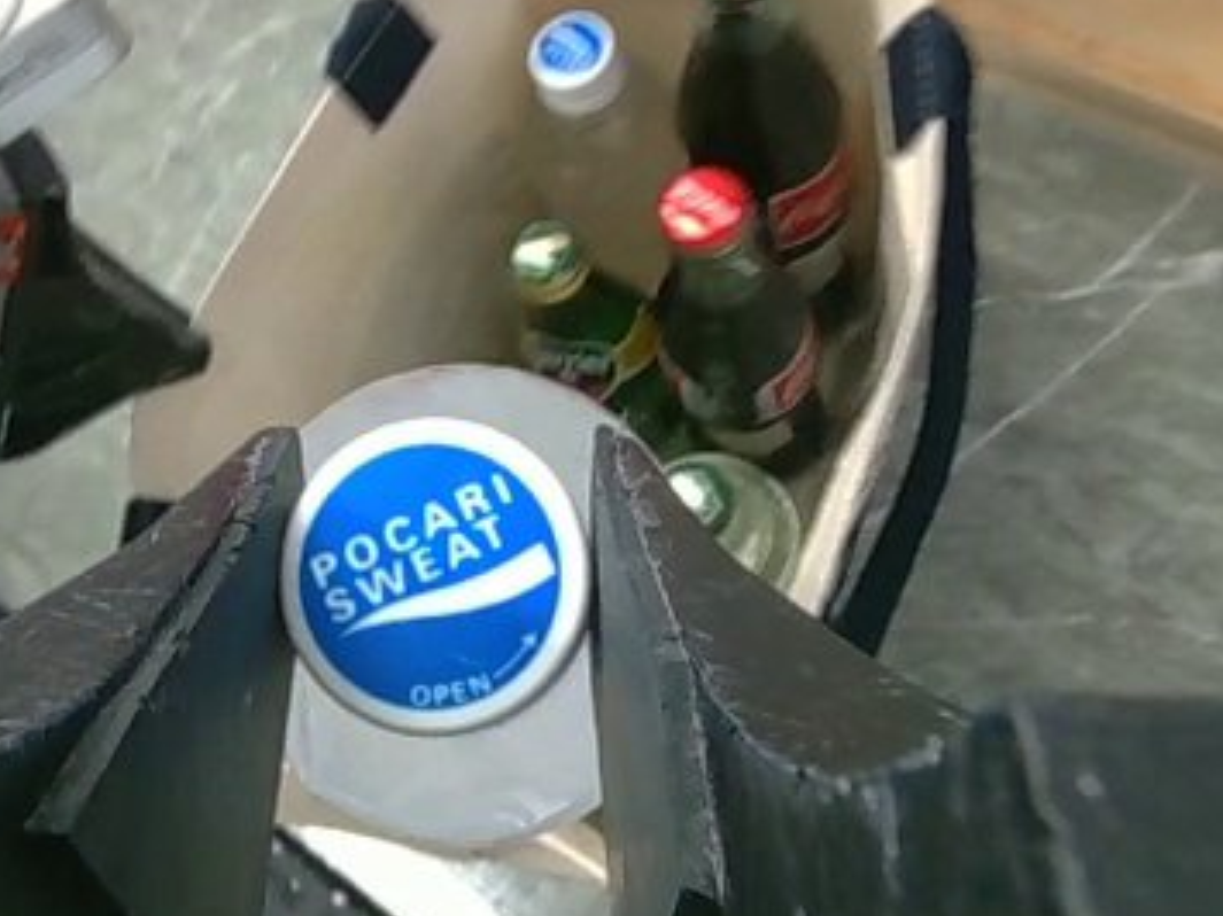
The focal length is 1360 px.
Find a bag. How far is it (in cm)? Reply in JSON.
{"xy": [370, 273], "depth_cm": 49.7}
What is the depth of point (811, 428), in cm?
55.2
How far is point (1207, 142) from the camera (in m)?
0.59
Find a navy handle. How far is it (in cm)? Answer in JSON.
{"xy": [928, 60], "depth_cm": 38.8}
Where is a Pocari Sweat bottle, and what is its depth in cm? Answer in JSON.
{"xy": [439, 576], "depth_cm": 12.5}
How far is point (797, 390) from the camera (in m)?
0.51
